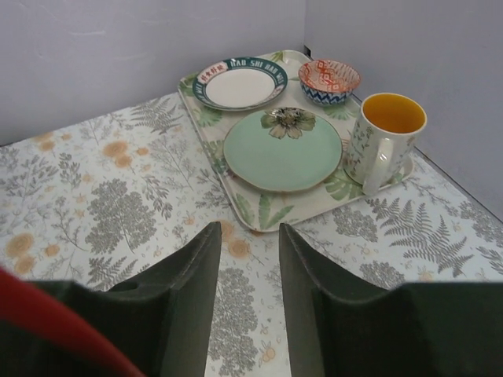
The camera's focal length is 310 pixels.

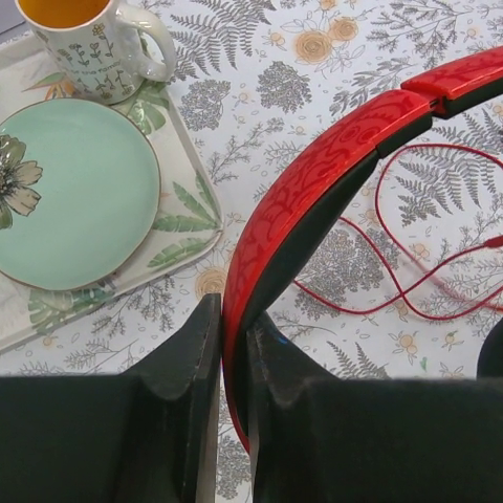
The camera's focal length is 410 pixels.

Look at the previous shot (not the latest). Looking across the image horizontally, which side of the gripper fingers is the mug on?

right

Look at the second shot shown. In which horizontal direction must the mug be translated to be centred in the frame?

right

